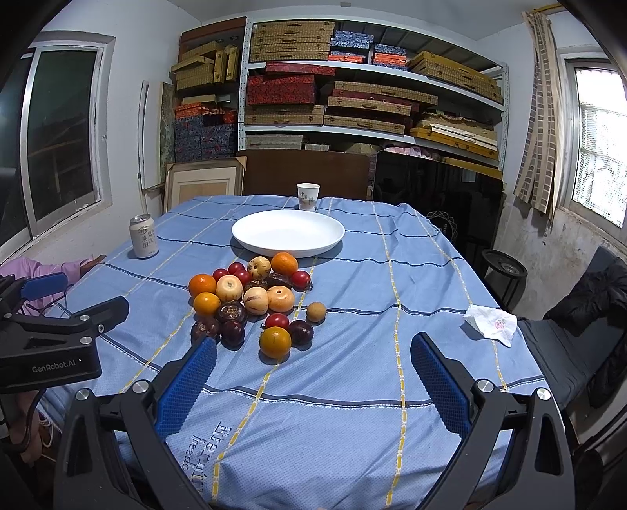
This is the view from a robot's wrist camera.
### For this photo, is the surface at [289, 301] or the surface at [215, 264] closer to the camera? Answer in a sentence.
That would be the surface at [289, 301].

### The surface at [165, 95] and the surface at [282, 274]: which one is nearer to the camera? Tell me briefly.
The surface at [282, 274], by the look of it.

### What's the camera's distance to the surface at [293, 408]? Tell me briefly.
Around 211mm.

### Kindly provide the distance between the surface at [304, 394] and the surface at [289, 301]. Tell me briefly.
Somewhere around 143mm.

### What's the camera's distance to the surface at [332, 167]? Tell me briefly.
Approximately 1477mm.

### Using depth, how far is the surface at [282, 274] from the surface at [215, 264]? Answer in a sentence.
I get 153mm.

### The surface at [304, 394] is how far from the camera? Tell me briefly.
Roughly 228mm from the viewpoint.

